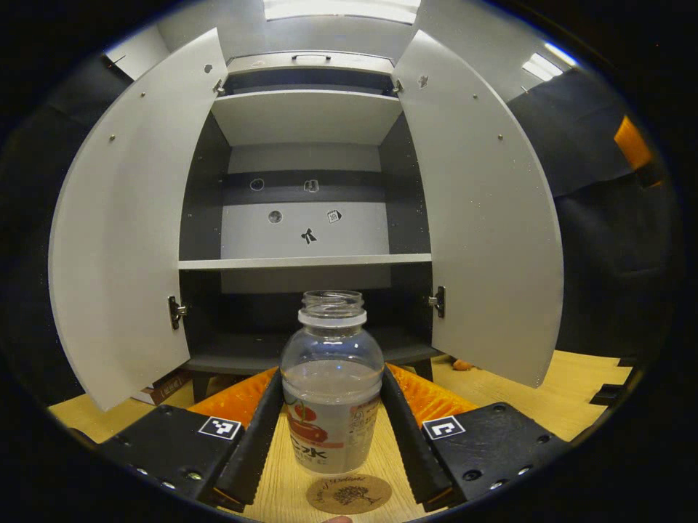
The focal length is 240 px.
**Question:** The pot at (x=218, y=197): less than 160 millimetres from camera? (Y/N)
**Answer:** I can't see the pot here.

**Question:** Give the pixel coordinates of any cabinet shelf.
**Answer:** (x=305, y=261)

**Question:** How far does the camera sit from point (x=401, y=311) in millimeters?
**Answer:** 560 millimetres

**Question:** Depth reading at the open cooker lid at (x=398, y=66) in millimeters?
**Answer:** I don't see the open cooker lid anywhere in the frame.

